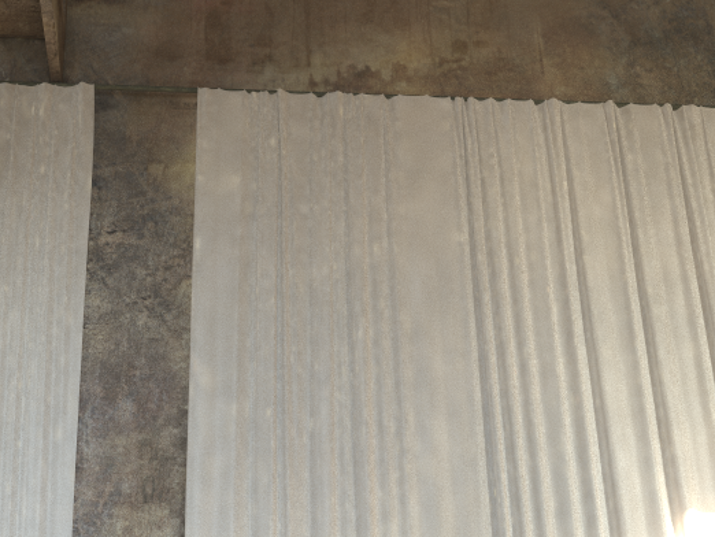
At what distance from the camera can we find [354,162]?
11552 mm

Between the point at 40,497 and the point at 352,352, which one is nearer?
the point at 40,497

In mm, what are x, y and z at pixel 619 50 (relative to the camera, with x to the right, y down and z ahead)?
(2652, -2190, 12966)

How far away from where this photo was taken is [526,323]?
10.9m

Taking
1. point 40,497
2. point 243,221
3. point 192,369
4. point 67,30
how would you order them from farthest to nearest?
point 67,30, point 243,221, point 192,369, point 40,497

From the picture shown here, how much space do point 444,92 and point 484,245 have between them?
191cm

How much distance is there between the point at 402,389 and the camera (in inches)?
410

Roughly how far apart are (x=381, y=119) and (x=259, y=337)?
267 cm

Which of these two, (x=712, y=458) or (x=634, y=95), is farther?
(x=634, y=95)

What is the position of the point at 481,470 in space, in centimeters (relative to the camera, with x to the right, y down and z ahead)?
(105, 170, 1015)

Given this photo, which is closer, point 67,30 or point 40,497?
point 40,497

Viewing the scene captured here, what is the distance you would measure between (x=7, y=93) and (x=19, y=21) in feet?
2.73

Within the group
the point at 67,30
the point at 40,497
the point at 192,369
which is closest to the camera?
the point at 40,497

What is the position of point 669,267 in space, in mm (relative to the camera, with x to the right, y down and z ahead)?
(2857, 18, 11478)

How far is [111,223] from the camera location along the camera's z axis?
11.1 m

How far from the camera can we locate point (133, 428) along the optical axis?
10.1 meters

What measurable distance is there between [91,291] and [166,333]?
80cm

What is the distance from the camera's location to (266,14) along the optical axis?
1259 cm

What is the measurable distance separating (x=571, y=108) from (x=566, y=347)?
8.68 feet

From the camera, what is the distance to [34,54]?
11.9 m

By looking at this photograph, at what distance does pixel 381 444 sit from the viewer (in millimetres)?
10155

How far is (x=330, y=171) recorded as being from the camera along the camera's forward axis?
1152 centimetres

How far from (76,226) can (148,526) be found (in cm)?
289
